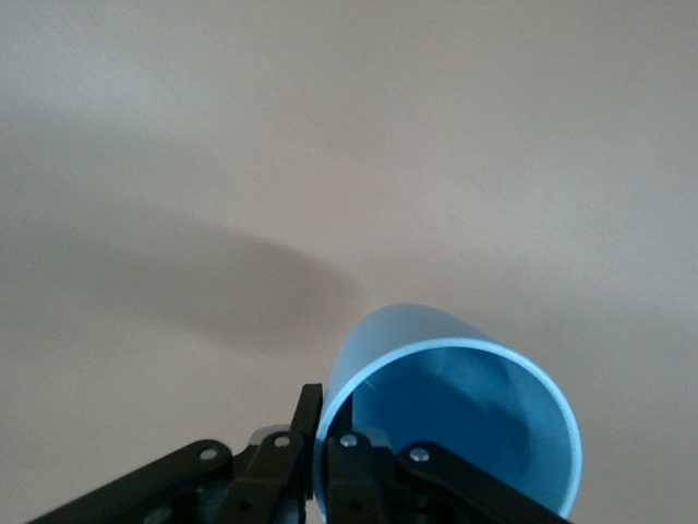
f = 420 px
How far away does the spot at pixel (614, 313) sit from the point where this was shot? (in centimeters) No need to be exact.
It's roughly 31 centimeters from the lens.

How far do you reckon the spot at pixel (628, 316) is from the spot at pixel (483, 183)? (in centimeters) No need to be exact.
Just about 15 centimeters.

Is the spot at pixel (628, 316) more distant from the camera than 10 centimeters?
Yes

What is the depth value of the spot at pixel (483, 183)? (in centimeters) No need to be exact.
Somewhere near 28 centimeters.

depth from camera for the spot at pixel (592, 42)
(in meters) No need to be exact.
The camera is 0.27 meters from the spot at pixel (592, 42).

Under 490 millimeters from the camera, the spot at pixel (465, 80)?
Yes

